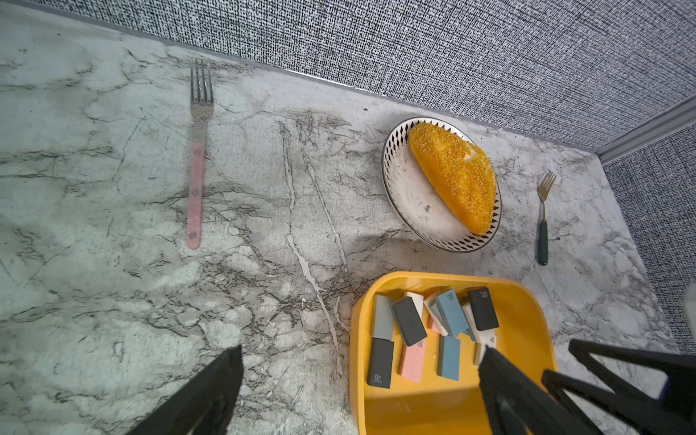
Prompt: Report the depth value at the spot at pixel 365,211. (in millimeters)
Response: 326 millimeters

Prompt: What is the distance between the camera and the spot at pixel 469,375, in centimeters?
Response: 30.1 centimeters

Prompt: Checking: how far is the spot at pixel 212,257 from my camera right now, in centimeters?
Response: 24.8 centimeters

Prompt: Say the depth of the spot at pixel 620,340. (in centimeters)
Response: 42.0 centimeters

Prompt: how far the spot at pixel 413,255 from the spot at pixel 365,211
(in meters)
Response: 0.085 meters

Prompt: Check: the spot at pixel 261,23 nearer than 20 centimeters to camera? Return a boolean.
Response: False

